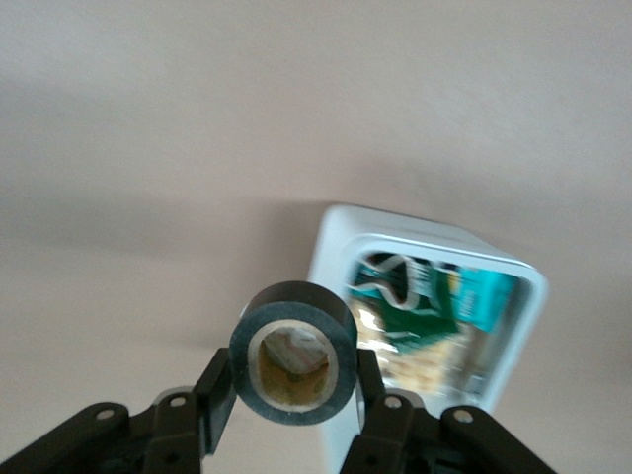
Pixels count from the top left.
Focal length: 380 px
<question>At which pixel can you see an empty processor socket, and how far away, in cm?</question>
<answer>The camera can't see the empty processor socket from here.</answer>
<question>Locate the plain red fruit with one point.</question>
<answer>This image doesn't seem to have a plain red fruit in it.</answer>
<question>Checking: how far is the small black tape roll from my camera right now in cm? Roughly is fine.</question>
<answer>15 cm</answer>
